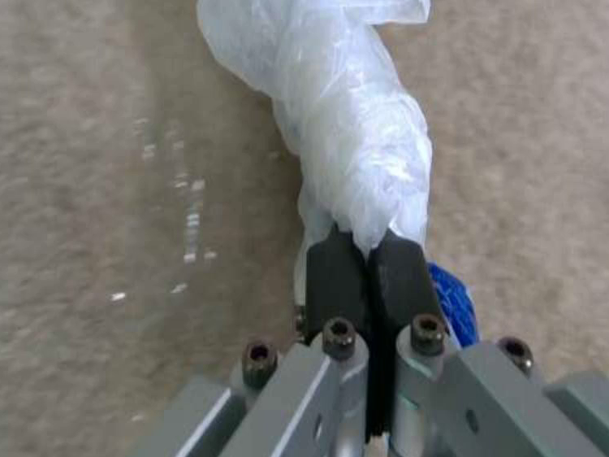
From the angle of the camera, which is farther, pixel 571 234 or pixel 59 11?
pixel 571 234

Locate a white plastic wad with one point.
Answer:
(336, 105)

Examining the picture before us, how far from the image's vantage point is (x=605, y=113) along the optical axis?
0.759 ft

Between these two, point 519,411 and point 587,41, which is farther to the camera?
point 587,41

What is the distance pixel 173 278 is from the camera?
0.124 metres

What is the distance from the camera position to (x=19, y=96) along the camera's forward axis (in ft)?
0.390

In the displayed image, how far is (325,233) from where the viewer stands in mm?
130

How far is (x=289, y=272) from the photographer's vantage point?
139 millimetres

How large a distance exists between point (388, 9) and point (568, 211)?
136mm

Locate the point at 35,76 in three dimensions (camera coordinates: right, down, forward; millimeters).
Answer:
(-81, -34, 122)

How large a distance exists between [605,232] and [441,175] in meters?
0.113

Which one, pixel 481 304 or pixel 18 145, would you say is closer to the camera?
pixel 18 145

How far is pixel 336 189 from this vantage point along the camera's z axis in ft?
0.397

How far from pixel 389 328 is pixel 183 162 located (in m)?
0.079

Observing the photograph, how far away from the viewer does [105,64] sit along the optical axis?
0.130 m

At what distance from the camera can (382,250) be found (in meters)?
0.116

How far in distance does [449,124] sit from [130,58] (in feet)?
0.443

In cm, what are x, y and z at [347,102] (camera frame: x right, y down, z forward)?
(1.4, -2.9, 12.3)
